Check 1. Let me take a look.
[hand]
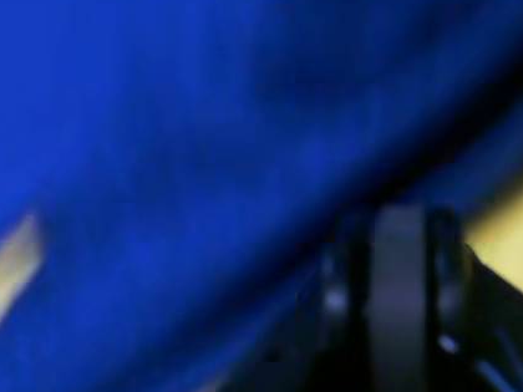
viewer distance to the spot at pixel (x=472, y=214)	157 mm
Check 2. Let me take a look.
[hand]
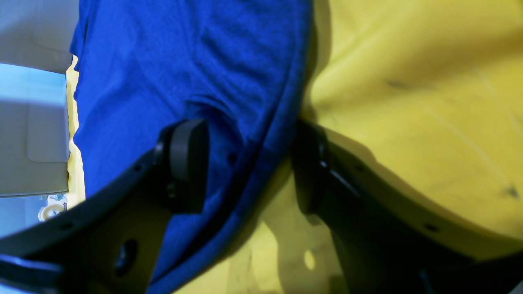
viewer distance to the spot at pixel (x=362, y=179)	71 mm
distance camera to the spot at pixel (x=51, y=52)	741 mm
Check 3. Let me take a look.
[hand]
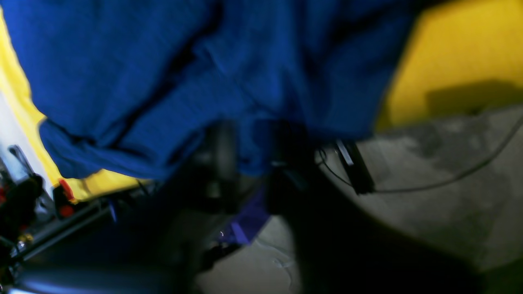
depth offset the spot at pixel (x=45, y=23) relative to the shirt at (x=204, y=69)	94 mm
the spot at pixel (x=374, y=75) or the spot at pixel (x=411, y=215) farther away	The spot at pixel (x=411, y=215)
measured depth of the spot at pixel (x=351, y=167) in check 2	77 mm
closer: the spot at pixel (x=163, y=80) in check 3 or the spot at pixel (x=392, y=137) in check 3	The spot at pixel (x=163, y=80) in check 3
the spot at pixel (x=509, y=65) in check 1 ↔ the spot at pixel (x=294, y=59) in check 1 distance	73 mm
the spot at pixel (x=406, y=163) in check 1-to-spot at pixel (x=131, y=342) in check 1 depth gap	76 mm
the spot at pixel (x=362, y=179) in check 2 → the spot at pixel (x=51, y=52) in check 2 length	1051 mm
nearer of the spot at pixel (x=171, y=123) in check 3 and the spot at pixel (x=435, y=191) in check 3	The spot at pixel (x=171, y=123) in check 3
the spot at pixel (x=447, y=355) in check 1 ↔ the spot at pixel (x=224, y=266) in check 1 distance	140 mm
